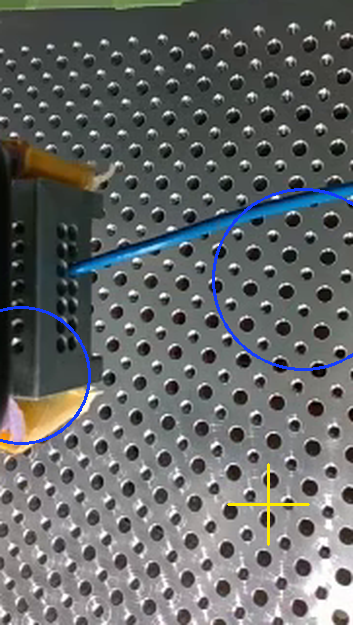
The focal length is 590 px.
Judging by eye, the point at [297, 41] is 329 mm from the camera.
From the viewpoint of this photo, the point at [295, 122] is 327 mm away.
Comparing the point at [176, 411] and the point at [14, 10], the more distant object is the point at [14, 10].
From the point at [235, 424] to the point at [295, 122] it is 171 mm.
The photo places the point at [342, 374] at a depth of 310 mm.
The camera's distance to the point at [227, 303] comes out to 335 mm.
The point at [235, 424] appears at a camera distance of 327 mm.
